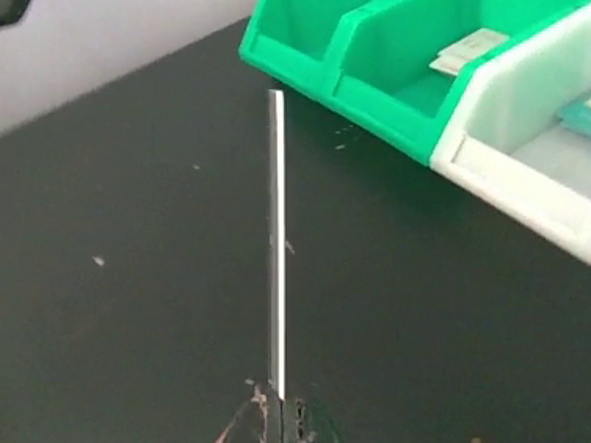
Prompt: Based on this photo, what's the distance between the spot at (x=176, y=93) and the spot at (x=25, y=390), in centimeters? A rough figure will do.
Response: About 33 centimeters apart.

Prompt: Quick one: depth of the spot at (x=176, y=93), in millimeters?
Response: The camera is 587 millimeters from the spot at (x=176, y=93).

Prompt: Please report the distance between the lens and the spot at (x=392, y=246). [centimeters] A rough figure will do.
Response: About 39 centimeters from the camera.

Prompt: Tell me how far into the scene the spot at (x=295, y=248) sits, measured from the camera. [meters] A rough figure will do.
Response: Looks like 0.40 meters.

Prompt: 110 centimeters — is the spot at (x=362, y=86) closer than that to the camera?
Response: yep

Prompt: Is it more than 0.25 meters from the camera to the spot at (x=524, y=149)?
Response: yep

